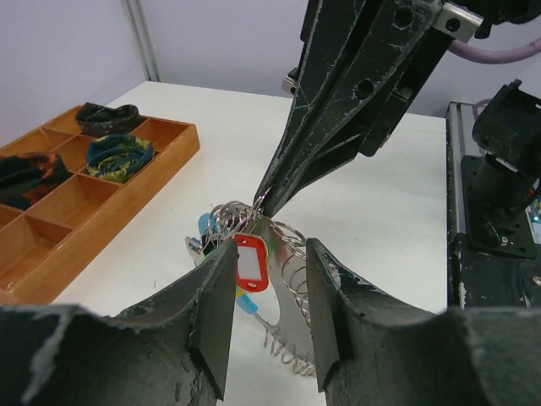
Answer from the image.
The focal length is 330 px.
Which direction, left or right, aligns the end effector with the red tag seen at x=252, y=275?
left
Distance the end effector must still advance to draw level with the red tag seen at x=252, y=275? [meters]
0.011 metres
